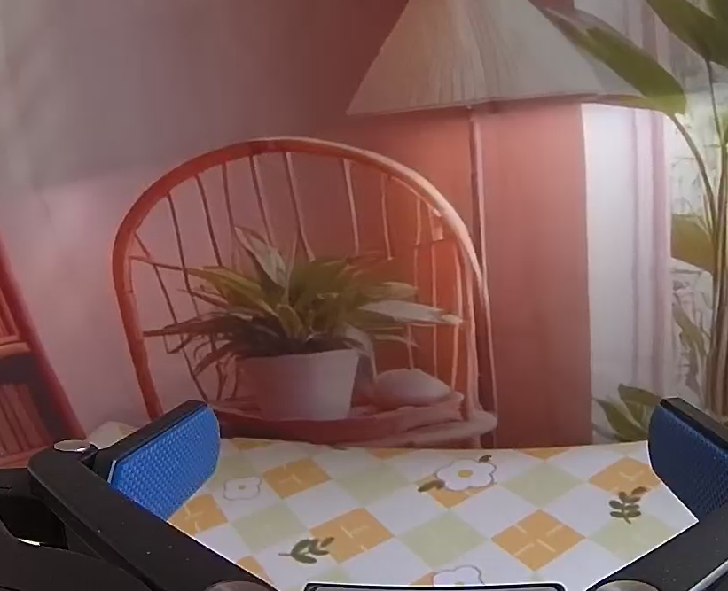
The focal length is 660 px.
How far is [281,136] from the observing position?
0.629m

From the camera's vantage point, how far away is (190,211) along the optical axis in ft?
2.196

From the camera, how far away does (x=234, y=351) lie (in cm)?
75.7

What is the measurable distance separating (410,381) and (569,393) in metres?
0.184

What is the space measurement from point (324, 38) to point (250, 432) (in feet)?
1.538

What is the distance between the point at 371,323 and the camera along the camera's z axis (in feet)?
2.382

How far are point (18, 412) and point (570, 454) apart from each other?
70.1 centimetres

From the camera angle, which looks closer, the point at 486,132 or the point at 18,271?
the point at 486,132

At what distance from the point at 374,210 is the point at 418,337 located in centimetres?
15.5

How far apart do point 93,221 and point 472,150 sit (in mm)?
410

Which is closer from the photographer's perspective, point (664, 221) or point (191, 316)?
point (664, 221)

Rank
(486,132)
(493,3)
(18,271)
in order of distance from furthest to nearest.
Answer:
1. (18,271)
2. (486,132)
3. (493,3)

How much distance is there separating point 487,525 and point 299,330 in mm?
308

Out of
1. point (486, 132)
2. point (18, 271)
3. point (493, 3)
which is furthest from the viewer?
point (18, 271)

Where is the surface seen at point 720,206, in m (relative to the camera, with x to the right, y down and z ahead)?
(0.375, -0.091, 0.622)

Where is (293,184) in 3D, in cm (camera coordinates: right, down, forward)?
(-7.2, -10.9, 65.2)

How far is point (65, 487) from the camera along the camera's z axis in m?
0.081

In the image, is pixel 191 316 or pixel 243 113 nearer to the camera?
pixel 243 113

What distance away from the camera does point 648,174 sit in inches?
24.42

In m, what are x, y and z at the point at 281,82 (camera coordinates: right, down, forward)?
(-0.081, -0.201, 0.607)

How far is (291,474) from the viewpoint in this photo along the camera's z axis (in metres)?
0.655

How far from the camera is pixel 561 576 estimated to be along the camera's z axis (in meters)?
0.465

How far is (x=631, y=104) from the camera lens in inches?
23.35
